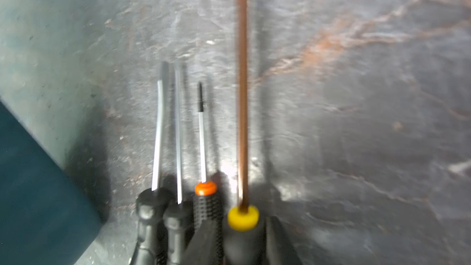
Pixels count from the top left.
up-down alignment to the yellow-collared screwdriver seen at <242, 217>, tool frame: up: 17 mm
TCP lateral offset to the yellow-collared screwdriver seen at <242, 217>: right: 1 mm
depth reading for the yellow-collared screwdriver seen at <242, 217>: 84 mm
